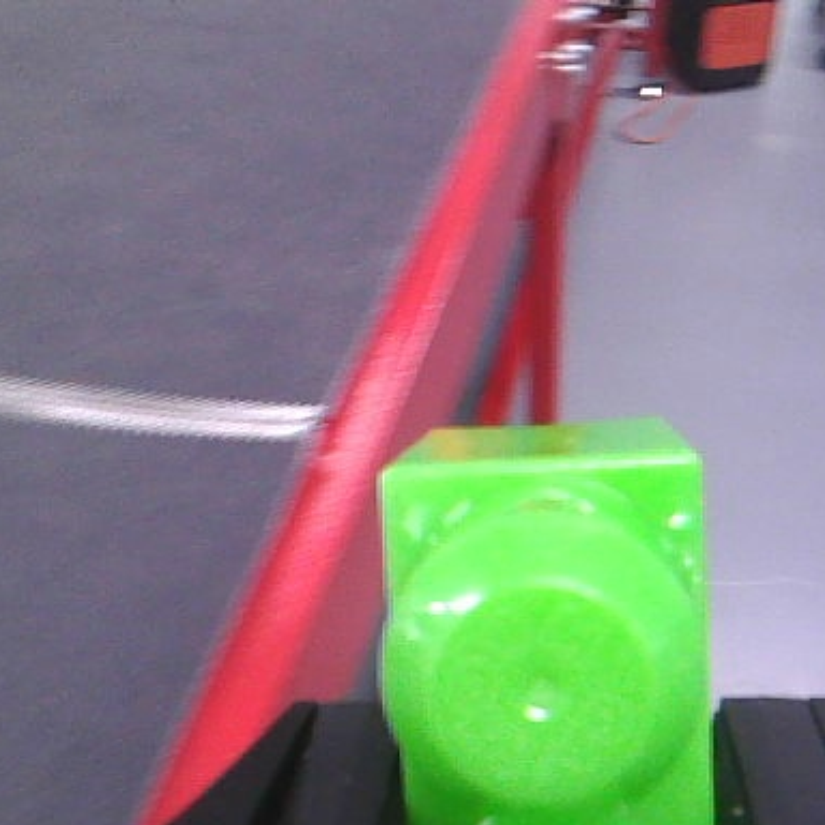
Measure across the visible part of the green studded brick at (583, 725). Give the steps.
Physical span: about 3.1 cm
Opposite edges: (391, 732), (709, 722)
Apparent span = sqrt((709 - 391)^2 + (732 - 722)^2) = 318 px
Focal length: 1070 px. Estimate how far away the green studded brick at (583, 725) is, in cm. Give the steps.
Depth = focal length * physical span / apparent span = 1070 * 3.1 / 318 = 10.4 cm
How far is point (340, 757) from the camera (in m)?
0.104
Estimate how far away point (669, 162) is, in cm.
226.7
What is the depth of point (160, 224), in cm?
73.2
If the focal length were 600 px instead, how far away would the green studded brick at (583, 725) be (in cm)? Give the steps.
Depth = focal length * physical span / apparent span = 600 * 3.1 / 318 = 5.8 cm
